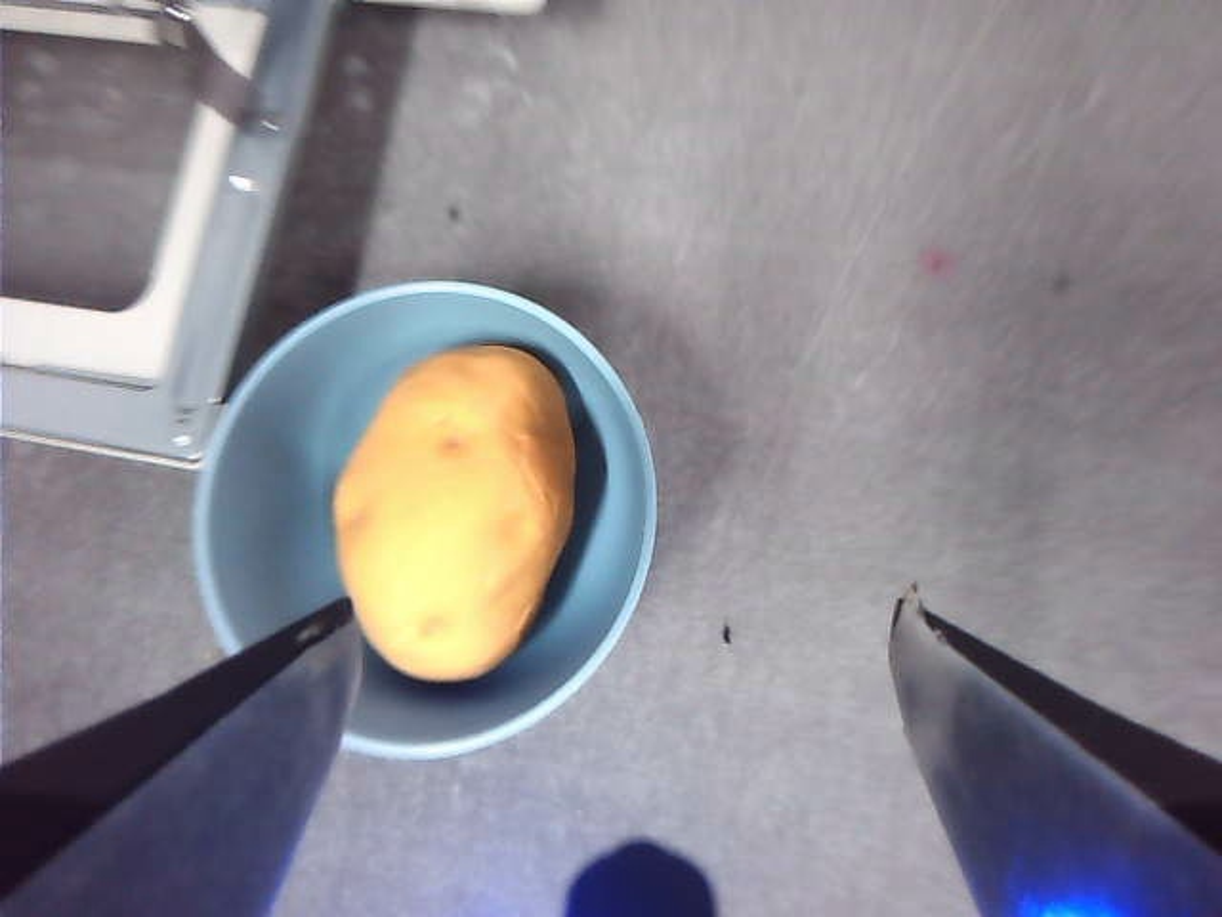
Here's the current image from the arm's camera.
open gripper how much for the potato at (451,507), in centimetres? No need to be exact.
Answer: Looks like 6 centimetres.
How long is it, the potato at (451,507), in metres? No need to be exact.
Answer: Somewhere around 0.09 metres.
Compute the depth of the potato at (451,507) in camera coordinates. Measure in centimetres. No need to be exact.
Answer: It's about 22 centimetres away.
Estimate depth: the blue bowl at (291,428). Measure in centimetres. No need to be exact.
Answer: 25 centimetres.
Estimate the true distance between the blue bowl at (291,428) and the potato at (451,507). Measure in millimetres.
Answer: They're about 65 millimetres apart.
